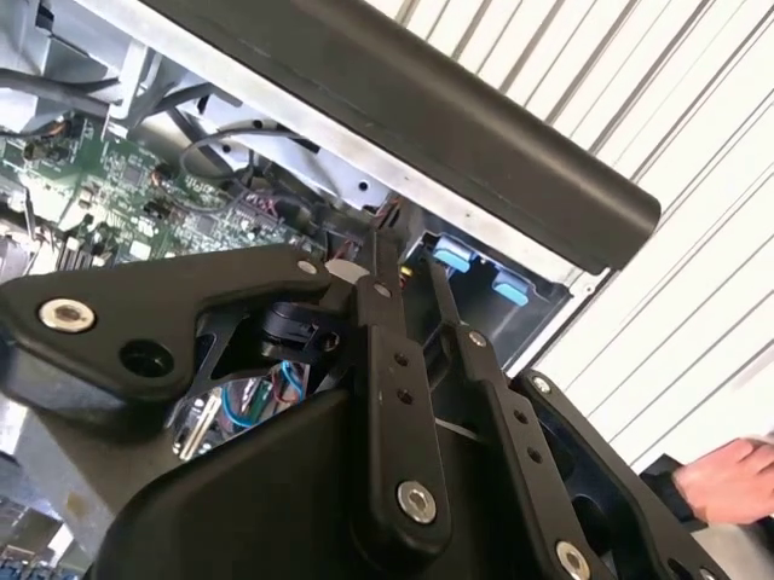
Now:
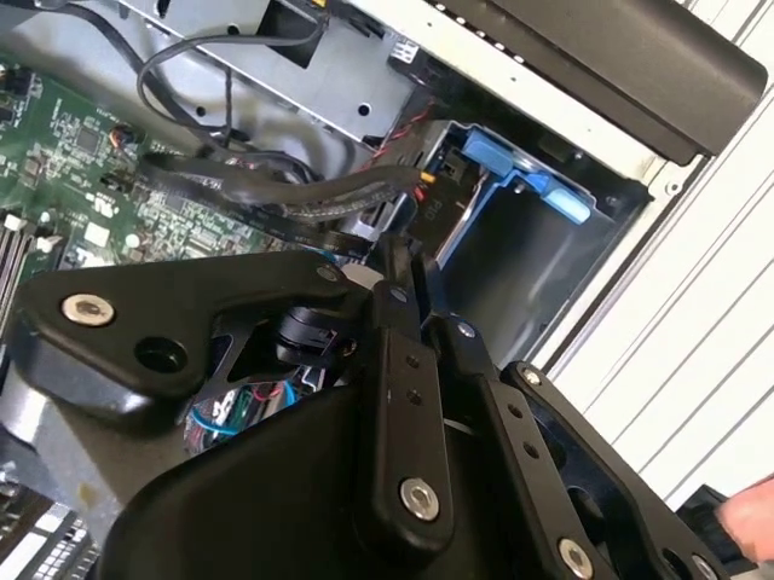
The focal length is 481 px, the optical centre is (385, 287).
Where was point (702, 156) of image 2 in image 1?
[609, 269]
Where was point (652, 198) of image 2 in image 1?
[572, 296]
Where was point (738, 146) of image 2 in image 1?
[696, 189]
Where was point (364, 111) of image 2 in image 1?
[364, 187]
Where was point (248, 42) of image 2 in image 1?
[270, 135]
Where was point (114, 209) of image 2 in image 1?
[154, 230]
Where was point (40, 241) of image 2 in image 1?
[96, 258]
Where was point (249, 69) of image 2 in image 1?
[270, 152]
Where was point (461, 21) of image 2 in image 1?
[430, 176]
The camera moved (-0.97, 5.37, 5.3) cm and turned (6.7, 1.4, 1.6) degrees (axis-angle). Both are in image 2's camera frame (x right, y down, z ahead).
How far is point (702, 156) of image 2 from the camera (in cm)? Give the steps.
Same point in image 1: (609, 269)
Lens distortion: small
Without the rotation = (609, 269) rotated by (-6.7, -1.4, -1.6) degrees = (595, 319)
Shift in y = 319 − 156 = 163 px
Pixels from centre = 319 − 287 = 32 px
Depth = (focal length × move down − pixels from centre × move ahead) ÷ shift = (481 × 5.37 − 32 × 5.3) ÷ 163 = (2582.97 − 169.6) ÷ 163 = 2413.37 ÷ 163 = 14.8 cm
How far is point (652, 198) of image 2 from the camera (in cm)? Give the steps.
Same point in image 1: (572, 296)
Lens distortion: small
Without the rotation = (572, 296) rotated by (-6.7, -1.4, -1.6) degrees = (561, 347)
Shift in y = 347 − 198 = 149 px
Pixels from centre = 347 − 287 = 60 px
Depth = (focal length × move down − pixels from centre × move ahead) ÷ shift = (481 × 5.37 − 60 × 5.3) ÷ 149 = (2582.97 − 318) ÷ 149 = 2264.97 ÷ 149 = 15.2 cm
